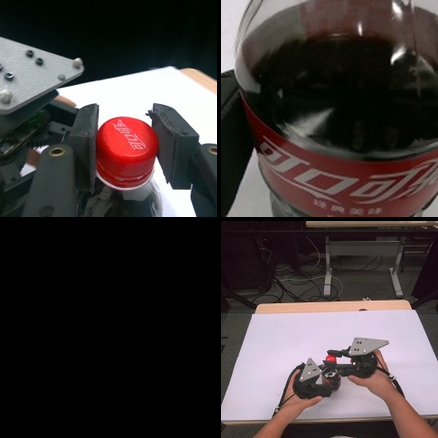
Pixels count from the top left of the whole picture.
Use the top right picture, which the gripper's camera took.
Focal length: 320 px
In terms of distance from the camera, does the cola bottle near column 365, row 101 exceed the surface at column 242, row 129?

No.

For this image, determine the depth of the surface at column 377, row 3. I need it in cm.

6.6 cm.

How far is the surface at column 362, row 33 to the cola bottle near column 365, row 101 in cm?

1.4 cm.

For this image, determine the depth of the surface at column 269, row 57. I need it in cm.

7.2 cm.

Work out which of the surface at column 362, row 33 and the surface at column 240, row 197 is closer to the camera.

The surface at column 362, row 33.

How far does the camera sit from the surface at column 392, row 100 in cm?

6.7 cm.

